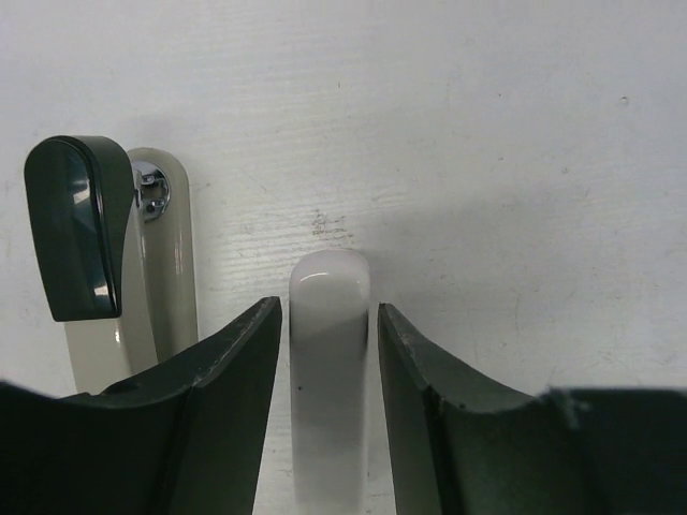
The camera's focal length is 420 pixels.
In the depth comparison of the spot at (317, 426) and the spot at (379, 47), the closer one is the spot at (317, 426).
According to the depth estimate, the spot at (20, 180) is 20.3 cm from the camera.
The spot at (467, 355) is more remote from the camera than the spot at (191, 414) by 12.3 cm.
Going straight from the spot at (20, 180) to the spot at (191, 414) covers 20.2 cm.
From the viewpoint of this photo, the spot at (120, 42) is 19.9 cm away.
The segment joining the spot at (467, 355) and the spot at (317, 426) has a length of 7.7 cm.
